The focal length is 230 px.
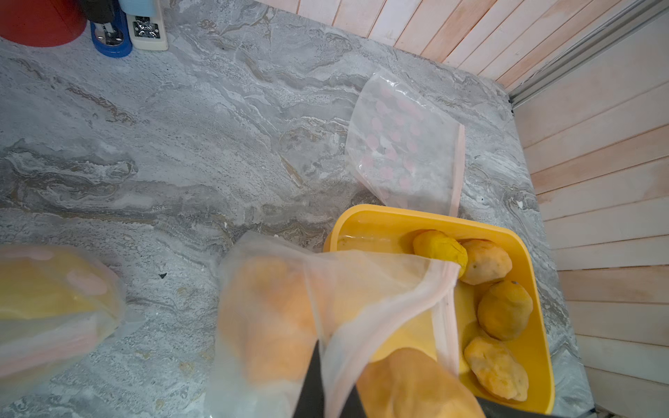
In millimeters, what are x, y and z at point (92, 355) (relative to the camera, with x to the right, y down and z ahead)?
(-218, 122, 216)

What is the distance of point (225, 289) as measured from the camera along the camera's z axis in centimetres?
25.8

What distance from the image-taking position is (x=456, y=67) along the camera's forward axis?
1.794 feet

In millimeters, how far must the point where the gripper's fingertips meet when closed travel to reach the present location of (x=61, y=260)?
198

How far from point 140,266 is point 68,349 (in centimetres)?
10.5

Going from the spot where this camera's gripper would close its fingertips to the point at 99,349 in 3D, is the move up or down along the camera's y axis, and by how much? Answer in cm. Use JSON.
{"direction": "down", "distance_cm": 6.8}

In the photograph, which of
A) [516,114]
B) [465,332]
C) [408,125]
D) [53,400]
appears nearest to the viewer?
[53,400]

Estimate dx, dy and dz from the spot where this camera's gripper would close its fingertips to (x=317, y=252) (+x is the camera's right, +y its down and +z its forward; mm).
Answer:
(-15, -2, 223)

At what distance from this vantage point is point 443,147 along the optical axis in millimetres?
458

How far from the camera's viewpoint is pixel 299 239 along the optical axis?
0.312 meters

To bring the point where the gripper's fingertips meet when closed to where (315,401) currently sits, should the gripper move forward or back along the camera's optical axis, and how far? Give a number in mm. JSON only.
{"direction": "back", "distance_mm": 32}

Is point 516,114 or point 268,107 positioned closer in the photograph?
point 268,107

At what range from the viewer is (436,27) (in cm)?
45.8

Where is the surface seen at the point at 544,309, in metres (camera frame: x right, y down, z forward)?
(0.428, 0.178, 0.462)

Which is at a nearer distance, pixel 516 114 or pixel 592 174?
pixel 592 174

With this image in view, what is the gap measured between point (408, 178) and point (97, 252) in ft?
1.377

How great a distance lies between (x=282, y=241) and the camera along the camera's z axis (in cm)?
29.6

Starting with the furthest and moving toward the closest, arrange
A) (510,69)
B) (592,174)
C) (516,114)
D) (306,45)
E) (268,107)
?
(516,114) → (510,69) → (592,174) → (306,45) → (268,107)

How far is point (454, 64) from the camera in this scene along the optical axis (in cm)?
54.0

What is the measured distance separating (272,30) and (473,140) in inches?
17.27

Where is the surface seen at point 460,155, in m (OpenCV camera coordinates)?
(0.264, -0.109, 0.468)

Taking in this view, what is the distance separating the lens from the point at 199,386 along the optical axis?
23.9 centimetres

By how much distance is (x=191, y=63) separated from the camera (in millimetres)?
315

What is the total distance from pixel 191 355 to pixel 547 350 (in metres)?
0.466

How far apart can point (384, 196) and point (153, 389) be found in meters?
0.354

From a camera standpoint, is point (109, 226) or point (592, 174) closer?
point (109, 226)

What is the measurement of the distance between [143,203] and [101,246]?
5.4 cm
